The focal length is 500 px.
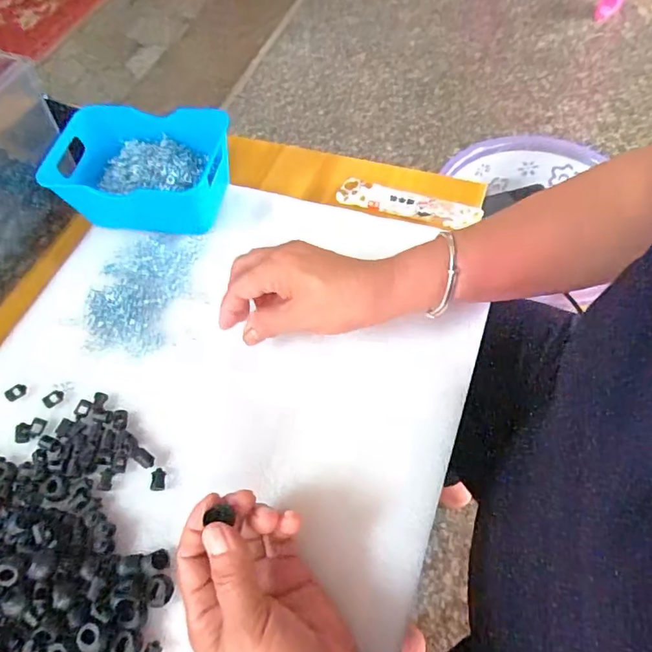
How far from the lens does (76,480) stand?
0.35m

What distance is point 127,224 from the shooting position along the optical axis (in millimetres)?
466

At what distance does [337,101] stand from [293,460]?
1.08 m

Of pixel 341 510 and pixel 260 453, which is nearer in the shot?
pixel 341 510

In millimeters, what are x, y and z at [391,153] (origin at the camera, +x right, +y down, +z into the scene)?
(157, -411, 1183)

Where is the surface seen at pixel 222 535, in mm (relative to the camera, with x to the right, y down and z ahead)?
(-56, 112, 266)

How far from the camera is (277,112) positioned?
1200mm

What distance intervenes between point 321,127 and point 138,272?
2.943 feet

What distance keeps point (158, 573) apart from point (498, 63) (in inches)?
55.33

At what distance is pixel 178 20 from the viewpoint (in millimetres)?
1383

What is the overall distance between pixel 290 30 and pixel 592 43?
820mm

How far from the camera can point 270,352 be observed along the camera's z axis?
39.8 cm

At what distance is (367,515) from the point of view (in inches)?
12.85

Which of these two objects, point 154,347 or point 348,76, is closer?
point 154,347

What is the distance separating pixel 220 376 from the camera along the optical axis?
15.32 inches

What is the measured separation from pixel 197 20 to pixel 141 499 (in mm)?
1469

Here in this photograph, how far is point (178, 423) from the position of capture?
375 mm

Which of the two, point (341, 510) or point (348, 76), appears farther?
point (348, 76)

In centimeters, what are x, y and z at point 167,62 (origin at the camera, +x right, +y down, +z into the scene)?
(-38.3, -63.8, 120.0)

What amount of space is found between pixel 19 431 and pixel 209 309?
0.552 ft

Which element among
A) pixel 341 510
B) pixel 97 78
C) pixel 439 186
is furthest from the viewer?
pixel 97 78

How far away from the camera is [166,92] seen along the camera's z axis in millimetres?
1203

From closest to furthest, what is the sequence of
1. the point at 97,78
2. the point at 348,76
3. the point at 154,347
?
the point at 154,347 → the point at 97,78 → the point at 348,76
